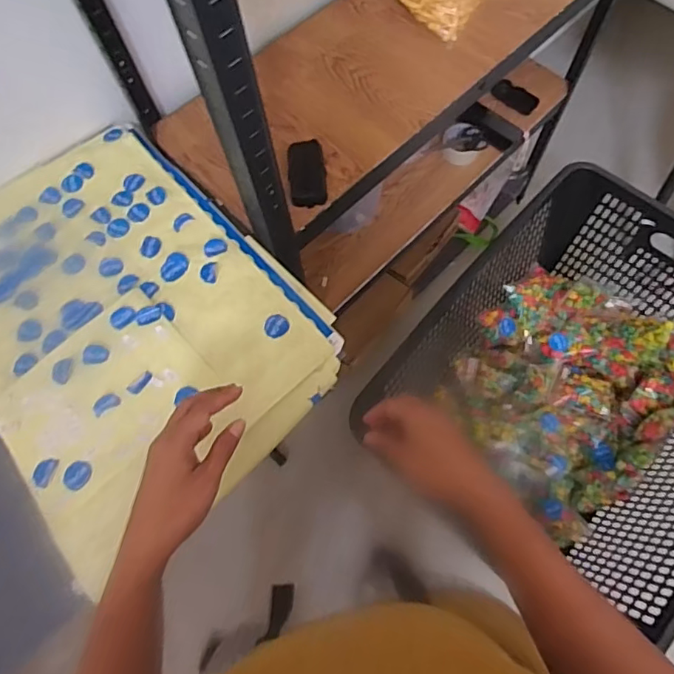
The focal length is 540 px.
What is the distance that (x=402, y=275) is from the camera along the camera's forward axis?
1.39m

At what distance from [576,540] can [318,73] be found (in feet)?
2.76

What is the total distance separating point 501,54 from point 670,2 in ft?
1.53

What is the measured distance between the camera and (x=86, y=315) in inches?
26.09

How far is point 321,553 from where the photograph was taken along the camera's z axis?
1.47m

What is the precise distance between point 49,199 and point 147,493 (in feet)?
1.50

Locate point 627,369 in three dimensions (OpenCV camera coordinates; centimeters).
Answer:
(48.5, 5.1, 91.1)

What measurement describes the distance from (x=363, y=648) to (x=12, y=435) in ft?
1.54

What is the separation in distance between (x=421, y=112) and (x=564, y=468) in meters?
0.62

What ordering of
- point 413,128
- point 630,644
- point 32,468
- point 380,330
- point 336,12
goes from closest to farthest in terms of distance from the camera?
point 630,644 < point 32,468 < point 413,128 < point 336,12 < point 380,330

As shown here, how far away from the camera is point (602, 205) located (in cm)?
84.4

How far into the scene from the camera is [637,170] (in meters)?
1.70

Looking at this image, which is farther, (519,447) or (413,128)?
(519,447)

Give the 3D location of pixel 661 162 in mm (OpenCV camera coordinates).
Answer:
(1021, -553, 1639)

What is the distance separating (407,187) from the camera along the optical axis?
115.3 cm

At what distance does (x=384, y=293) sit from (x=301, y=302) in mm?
769

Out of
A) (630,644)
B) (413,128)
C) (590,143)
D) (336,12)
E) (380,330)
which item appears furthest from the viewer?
(590,143)

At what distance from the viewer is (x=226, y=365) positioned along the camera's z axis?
0.64m

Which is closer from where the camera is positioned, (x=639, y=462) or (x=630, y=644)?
(x=630, y=644)

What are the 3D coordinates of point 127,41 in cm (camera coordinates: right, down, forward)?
(-28.3, -40.1, 69.9)

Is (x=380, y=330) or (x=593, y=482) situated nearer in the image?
(x=593, y=482)

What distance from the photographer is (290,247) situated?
0.75m

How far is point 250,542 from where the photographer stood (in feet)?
4.71
